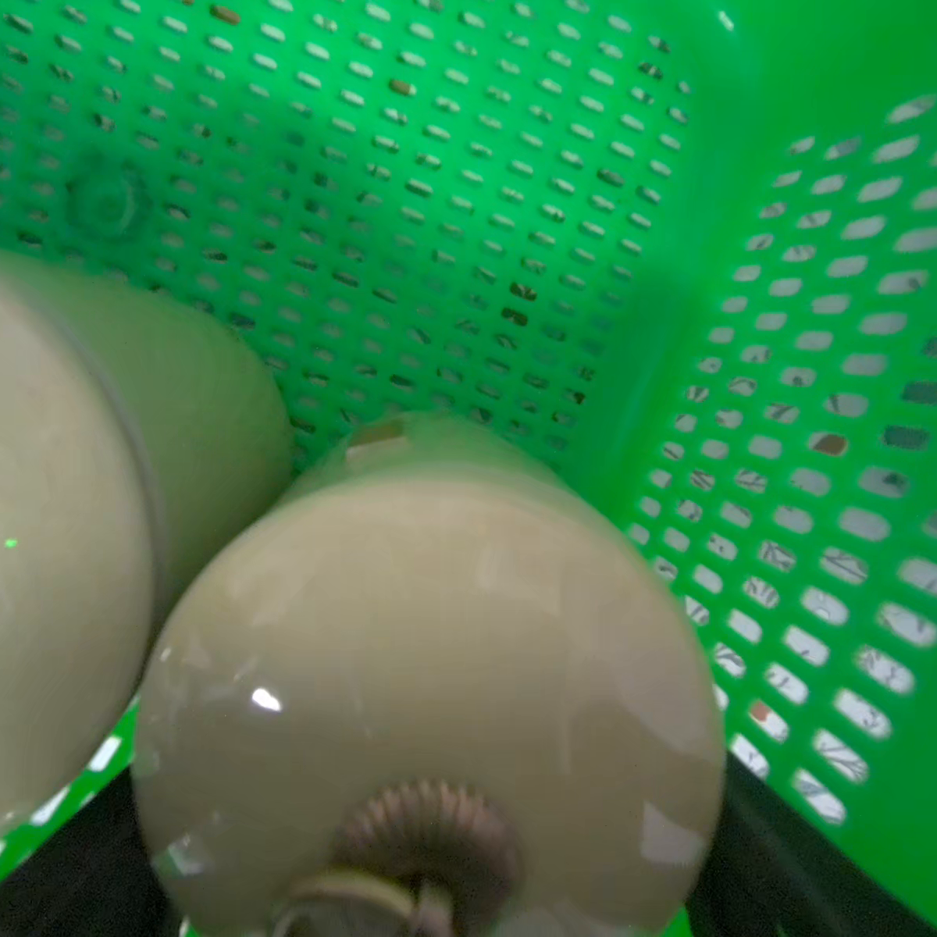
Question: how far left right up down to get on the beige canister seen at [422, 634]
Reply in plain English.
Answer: Needs 0 cm to the left and 4 cm up to point at the beige canister seen at [422, 634].

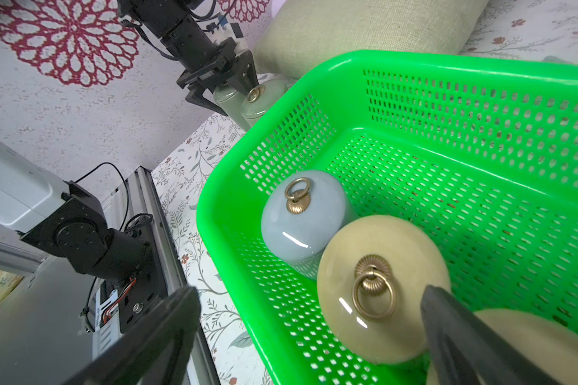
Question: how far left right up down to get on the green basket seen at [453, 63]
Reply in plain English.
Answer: Needs 13 cm to the right and 7 cm up to point at the green basket.

